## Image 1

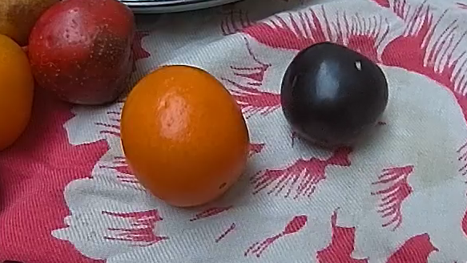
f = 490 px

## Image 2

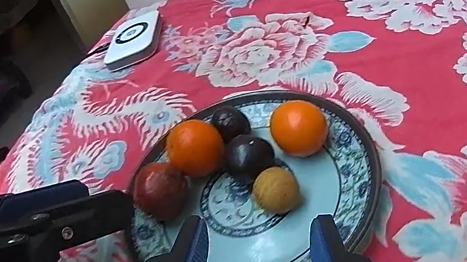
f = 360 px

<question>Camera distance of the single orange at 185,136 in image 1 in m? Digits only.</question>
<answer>0.107</answer>
